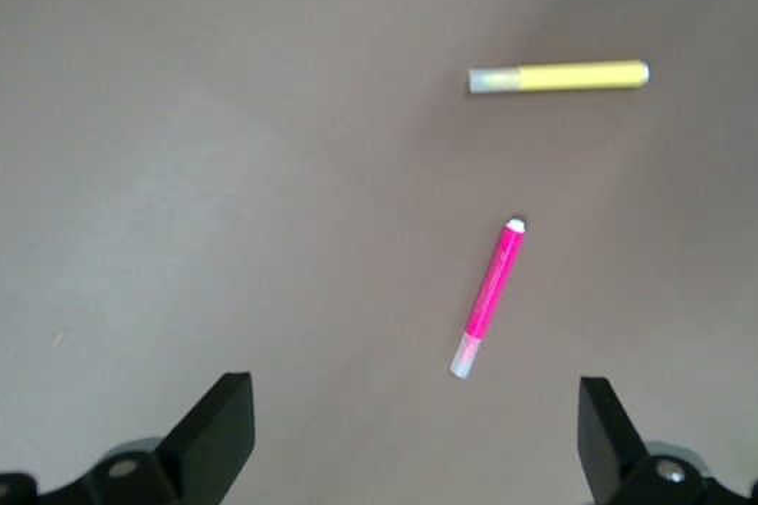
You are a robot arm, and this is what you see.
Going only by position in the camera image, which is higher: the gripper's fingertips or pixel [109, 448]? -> the gripper's fingertips
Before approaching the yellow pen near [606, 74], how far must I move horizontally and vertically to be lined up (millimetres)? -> right 120 millimeters, up 113 millimeters
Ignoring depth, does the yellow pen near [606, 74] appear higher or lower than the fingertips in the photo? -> higher
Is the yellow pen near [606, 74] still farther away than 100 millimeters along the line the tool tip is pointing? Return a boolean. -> true
